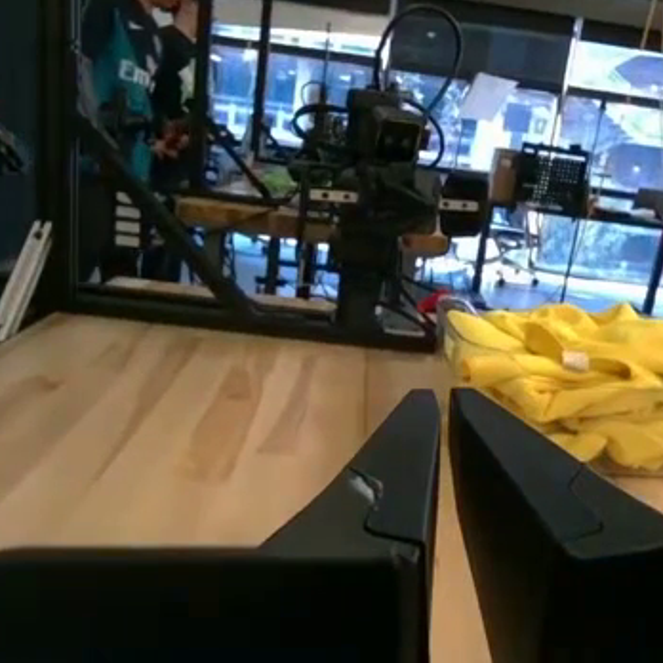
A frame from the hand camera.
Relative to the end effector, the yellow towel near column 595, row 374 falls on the right.
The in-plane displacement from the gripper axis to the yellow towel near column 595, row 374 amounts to 5.9 inches to the right and 6.7 inches down.
